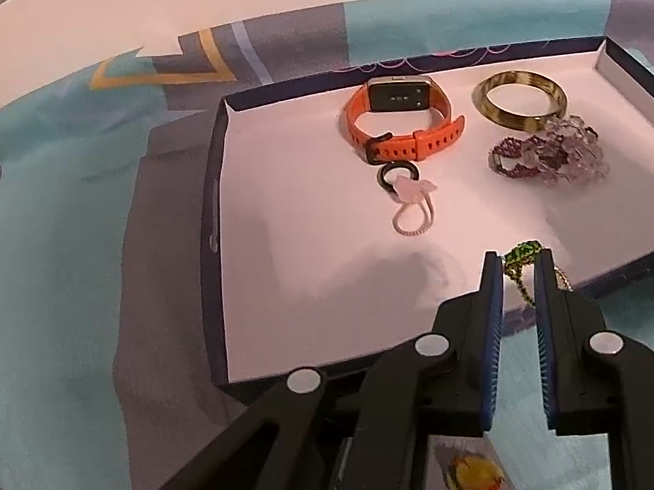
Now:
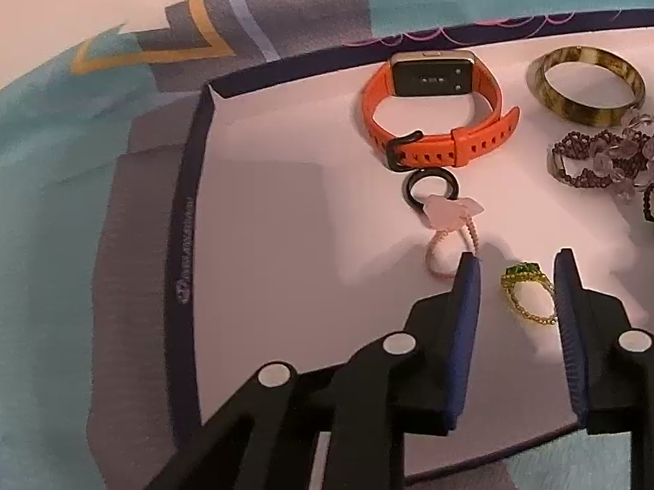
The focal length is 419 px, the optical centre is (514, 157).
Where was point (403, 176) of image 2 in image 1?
[378, 168]
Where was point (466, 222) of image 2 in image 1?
[424, 196]
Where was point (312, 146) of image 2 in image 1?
[307, 148]
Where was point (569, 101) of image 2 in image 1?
[503, 112]
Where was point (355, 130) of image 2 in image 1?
[340, 135]
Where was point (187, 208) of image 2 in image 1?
[213, 188]
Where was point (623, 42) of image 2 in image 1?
[552, 66]
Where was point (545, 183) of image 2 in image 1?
[485, 173]
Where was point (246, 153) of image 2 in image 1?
[255, 154]
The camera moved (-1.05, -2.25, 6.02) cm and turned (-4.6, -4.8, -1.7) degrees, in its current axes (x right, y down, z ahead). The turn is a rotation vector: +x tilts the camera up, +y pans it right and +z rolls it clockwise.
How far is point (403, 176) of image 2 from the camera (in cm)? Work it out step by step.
Same point in image 1: (378, 168)
Lens distortion: small
With the camera's turn undone = (378, 168) rotated by (4.6, 4.8, 1.7) degrees = (416, 131)
Disparity in y = 131 − 176 = -45 px
Pixels from centre = 131 − 157 = -26 px
Depth = (focal length × move down − pixels from centre × move ahead) / disparity = (419 × (-2.25) − (-26) × 6.02) / (-45) = (-942.75 − (-156.52)) / (-45) = -786.23 / (-45) = 17.5 cm
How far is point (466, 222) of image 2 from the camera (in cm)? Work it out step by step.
Same point in image 1: (424, 196)
Lens distortion: small
With the camera's turn undone = (424, 196) rotated by (4.6, 4.8, 1.7) degrees = (460, 160)
Disparity in y = 160 − 222 = -62 px
Pixels from centre = 160 − 157 = 3 px
Depth = (focal length × move down − pixels from centre × move ahead) / disparity = (419 × (-2.25) − 3 × 6.02) / (-62) = (-942.75 − 18.06) / (-62) = -960.81 / (-62) = 15.5 cm
